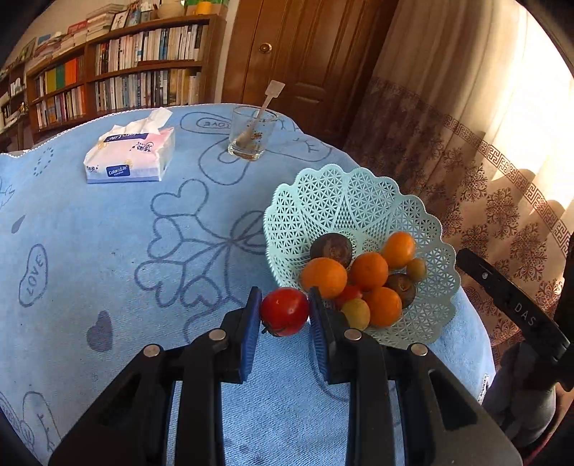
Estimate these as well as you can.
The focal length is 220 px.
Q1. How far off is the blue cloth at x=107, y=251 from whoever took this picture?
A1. 17 cm

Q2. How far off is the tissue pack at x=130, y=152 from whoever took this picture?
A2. 21 cm

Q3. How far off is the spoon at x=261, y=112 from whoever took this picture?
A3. 33 cm

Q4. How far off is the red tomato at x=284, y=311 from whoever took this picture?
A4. 10 cm

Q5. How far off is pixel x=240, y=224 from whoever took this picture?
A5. 24 cm

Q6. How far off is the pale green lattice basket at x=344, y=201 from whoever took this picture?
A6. 27 cm

